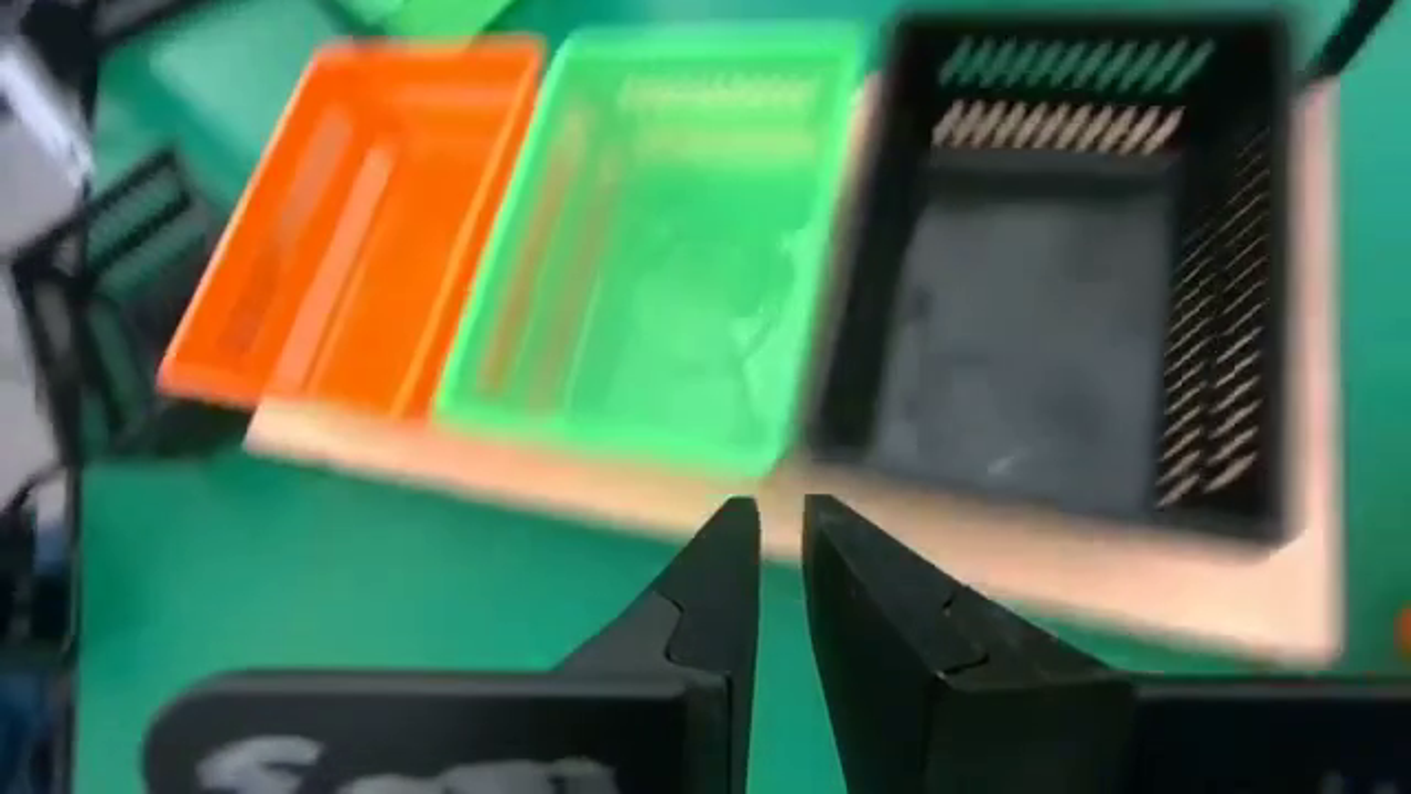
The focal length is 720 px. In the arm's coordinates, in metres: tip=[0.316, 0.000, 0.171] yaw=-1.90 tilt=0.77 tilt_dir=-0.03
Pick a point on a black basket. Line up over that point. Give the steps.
Black basket: at (1054, 362)
Where the gripper would land: (855, 607)
Offset right in the picture ≈ 0.070 m
Offset up in the picture ≈ 0.074 m
Picture right, in the arm's axes = (cos(yaw), sin(yaw)) = (cos(-1.90), sin(-1.90)) = (-0.323, -0.946)
Picture up, in the arm's axes = (-sin(yaw), cos(yaw)) = (0.946, -0.323)
Move = offset right × picture right + offset up × picture up = 0.070 × (-0.323, -0.946) + 0.074 × (0.946, -0.323) = (0.047, -0.090) m
Target = tip + move = (0.316, 0.000) + (0.047, -0.090) = (0.363, -0.090) m
Distance to move = √(0.047² + (-0.090)²) = 0.102 m
Lined up before the move (within 0.02 m)? 0.102 ≥ 0.02, so no
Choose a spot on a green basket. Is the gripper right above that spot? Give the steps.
Green basket: at (633, 345)
Where the gripper would land: (855, 607)
Offset right in the picture ≈ -0.073 m
Offset up in the picture ≈ 0.096 m
Picture right, in the arm's axes = (cos(yaw), sin(yaw)) = (cos(-1.90), sin(-1.90)) = (-0.323, -0.946)
Picture up, in the arm's axes = (-sin(yaw), cos(yaw)) = (0.946, -0.323)
Move = offset right × picture right + offset up × picture up = -0.073 × (-0.323, -0.946) + 0.096 × (0.946, -0.323) = (0.114, 0.038) m
Target = tip + move = (0.316, 0.000) + (0.114, 0.038) = (0.430, 0.038) m
Distance to move = √(0.114² + 0.038²) = 0.120 m
Lined up (within 0.02 m)? 0.120 ≥ 0.02, so no
